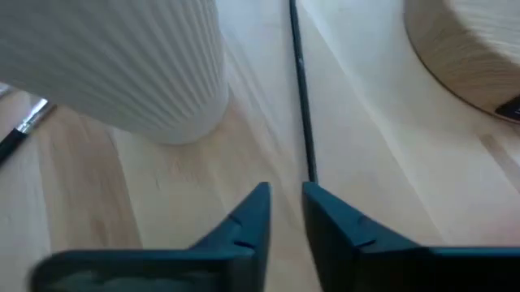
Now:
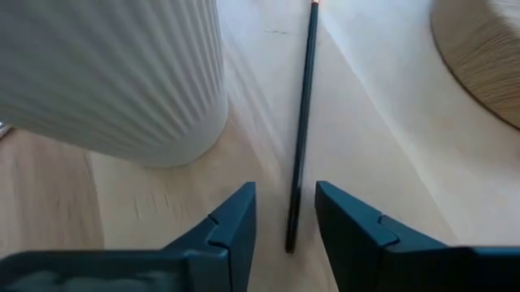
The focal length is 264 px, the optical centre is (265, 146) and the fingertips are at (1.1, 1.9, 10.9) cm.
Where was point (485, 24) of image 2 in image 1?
[441, 15]
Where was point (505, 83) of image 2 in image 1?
[460, 67]
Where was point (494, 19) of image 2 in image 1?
[448, 12]
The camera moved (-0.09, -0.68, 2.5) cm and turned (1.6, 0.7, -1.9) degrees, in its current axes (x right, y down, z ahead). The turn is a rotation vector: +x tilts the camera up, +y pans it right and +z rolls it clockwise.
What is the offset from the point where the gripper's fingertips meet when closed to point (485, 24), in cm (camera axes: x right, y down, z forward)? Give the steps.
Match in image 1: (441, 15)
Lens distortion: small
Without the rotation = (441, 15) rotated by (-1.6, -0.7, 1.9) degrees = (438, 31)
Parallax in x = 438 − 485 = -47 px
Pixels from centre = 438 − 265 = 173 px
Depth = (focal length × move right − pixels from centre × move ahead) ÷ parallax = (264 × (-0.09) − 173 × 2.5) ÷ (-47) = (-23.76 − 432.5) ÷ (-47) = -456.26 ÷ (-47) = 9.7 cm
Right of the camera = (x − centre x) × depth ÷ focal length = (485 − 265) × 9.7 ÷ 264 = 8.1 cm
Down from the camera = (y − centre y) × depth ÷ focal length = (24 − 146) × 9.7 ÷ 264 = -4.5 cm
From the fingertips = (right, down, depth) − fingertips = (8.1, -4.5, 9.7) − (1.1, 1.9, 10.9) = (7.0, -6.4, -1.2) cm
If I closed now, would that point be between the fingertips? no
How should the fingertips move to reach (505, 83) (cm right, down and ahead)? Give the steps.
Match in image 1: (460, 67)
Lens distortion: small
Without the rotation = (460, 67) rotated by (-1.6, -0.7, 1.9) degrees = (456, 82)
Parallax in x = 456 − 505 = -49 px
Pixels from centre = 456 − 265 = 191 px
Depth = (focal length × move right − pixels from centre × move ahead) ÷ parallax = (264 × (-0.09) − 191 × 2.5) ÷ (-49) = (-23.76 − 477.5) ÷ (-49) = -501.26 ÷ (-49) = 10.2 cm
Right of the camera = (x − centre x) × depth ÷ focal length = (505 − 265) × 10.2 ÷ 264 = 9.3 cm
Down from the camera = (y − centre y) × depth ÷ focal length = (83 − 146) × 10.2 ÷ 264 = -2.4 cm
From the fingertips = (right, down, depth) − fingertips = (9.3, -2.4, 10.2) − (1.1, 1.9, 10.9) = (8.2, -4.3, -0.7) cm
If I closed now, would that point be between the fingertips? no
